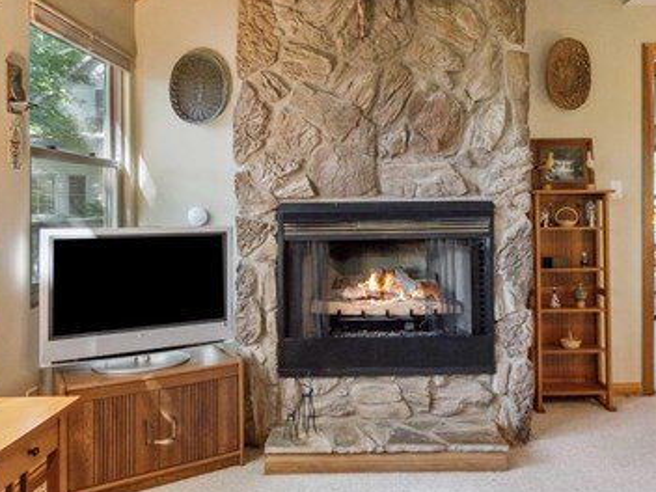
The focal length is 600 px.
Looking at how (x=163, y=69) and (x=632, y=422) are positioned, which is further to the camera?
(x=163, y=69)

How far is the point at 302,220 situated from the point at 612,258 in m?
2.11

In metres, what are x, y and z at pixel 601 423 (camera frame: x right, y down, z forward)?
(1.57, 1.02, 3.34)

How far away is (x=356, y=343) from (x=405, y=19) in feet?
5.67

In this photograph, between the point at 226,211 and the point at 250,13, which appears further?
the point at 226,211

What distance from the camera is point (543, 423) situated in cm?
339

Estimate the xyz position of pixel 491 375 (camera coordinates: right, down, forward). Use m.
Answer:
(0.87, 0.68, 3.14)

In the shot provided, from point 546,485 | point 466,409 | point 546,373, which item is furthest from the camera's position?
point 546,373

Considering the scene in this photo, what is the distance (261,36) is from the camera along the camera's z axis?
318 centimetres

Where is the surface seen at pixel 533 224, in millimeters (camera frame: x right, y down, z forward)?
(1265, -132, 3564)

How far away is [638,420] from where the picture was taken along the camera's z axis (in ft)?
11.0

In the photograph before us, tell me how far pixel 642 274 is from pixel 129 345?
3.11 meters

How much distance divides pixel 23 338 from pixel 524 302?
96.0 inches

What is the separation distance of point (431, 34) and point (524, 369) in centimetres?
185

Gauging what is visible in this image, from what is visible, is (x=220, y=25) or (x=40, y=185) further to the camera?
(x=220, y=25)

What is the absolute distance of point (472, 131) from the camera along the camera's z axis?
10.3 feet

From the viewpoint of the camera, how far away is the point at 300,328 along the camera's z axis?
3.22 m

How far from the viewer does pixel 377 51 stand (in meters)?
3.14

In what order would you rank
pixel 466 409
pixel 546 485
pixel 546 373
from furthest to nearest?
pixel 546 373
pixel 466 409
pixel 546 485

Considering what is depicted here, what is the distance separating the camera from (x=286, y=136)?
10.4 ft

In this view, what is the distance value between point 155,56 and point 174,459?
2574 millimetres

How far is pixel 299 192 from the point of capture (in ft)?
10.4

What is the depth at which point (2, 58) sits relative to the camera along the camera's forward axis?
2.70 meters
